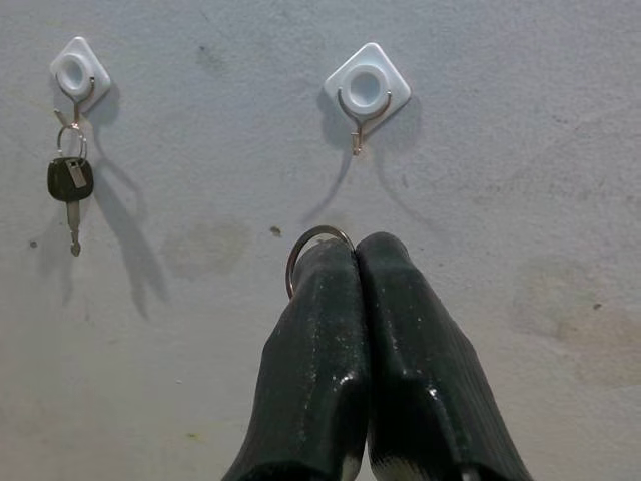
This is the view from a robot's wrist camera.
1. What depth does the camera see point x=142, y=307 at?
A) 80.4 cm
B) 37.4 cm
B
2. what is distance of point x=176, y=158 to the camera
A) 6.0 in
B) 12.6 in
B
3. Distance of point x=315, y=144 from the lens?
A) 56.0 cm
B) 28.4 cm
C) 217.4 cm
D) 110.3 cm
B
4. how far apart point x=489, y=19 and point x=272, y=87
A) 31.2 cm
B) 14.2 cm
B
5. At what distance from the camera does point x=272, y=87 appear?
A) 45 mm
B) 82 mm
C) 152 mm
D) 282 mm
D
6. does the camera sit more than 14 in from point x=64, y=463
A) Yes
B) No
A
